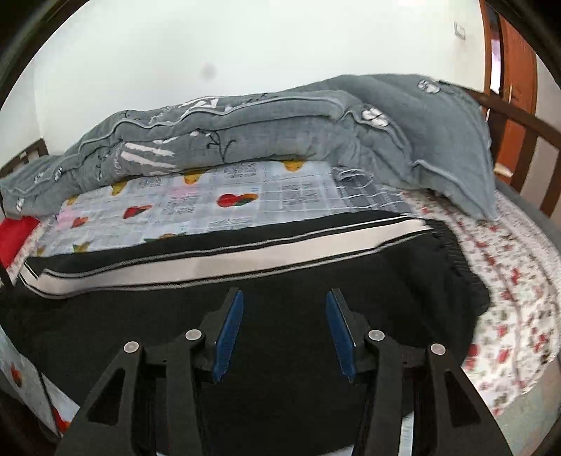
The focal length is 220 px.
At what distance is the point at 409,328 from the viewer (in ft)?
0.554

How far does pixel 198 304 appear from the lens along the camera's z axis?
203mm

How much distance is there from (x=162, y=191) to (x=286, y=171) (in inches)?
11.84

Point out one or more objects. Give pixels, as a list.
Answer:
- brown wooden door (515, 88)

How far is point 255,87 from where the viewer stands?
0.606 metres

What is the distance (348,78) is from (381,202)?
0.441m

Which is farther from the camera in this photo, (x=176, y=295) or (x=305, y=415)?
(x=176, y=295)

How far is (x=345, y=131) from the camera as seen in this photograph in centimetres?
43.2

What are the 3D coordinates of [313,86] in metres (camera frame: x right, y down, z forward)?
(0.092, -0.486, 0.565)

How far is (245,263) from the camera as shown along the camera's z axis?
0.244 metres

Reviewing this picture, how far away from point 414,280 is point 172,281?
269 mm

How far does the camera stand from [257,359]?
0.169 meters

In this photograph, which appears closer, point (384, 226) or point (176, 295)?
point (176, 295)

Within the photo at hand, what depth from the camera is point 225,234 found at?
28.2 cm

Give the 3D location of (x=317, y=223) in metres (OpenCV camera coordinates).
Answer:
(0.044, -0.021, 0.286)

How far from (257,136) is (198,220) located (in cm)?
22.0

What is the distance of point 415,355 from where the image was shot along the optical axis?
0.063 metres

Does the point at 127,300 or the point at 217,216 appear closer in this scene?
the point at 127,300
